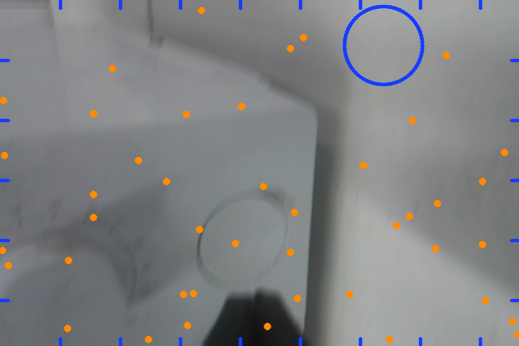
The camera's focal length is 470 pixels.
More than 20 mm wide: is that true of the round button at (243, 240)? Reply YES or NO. YES
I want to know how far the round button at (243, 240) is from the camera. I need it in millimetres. 163
